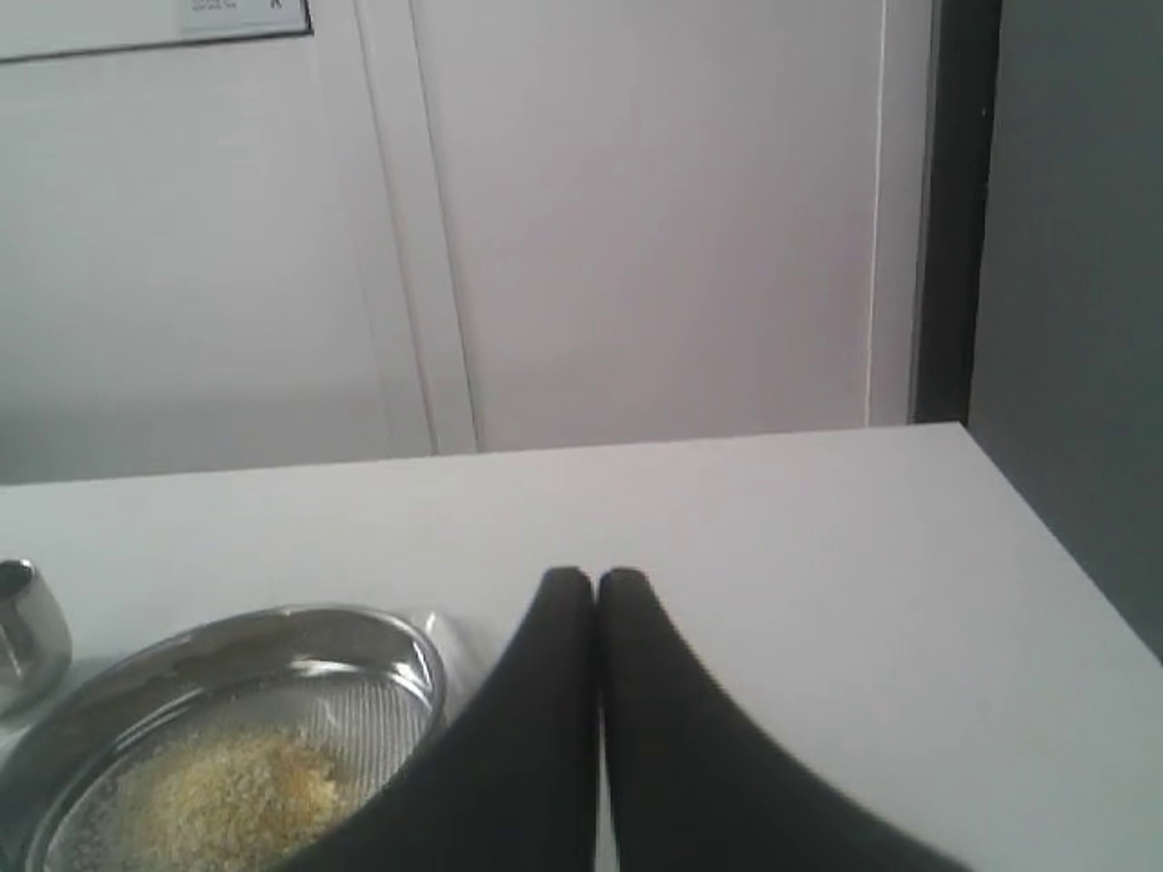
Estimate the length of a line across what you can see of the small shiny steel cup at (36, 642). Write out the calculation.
Real span ~ 7.8 cm
Endpoints: (36, 569), (36, 702)
Span in pixels = 702 - 569 = 133 px
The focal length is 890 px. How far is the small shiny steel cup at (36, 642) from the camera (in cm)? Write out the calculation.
Depth = focal length * real span / span in pixels = 890 * 7.8 / 133 = 52.2 cm
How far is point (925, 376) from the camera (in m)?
1.127
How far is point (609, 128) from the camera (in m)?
1.075
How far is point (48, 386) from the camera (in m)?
1.274
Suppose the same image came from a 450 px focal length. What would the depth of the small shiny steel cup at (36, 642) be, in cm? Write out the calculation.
Depth = focal length * real span / span in pixels = 450 * 7.8 / 133 = 26.4 cm
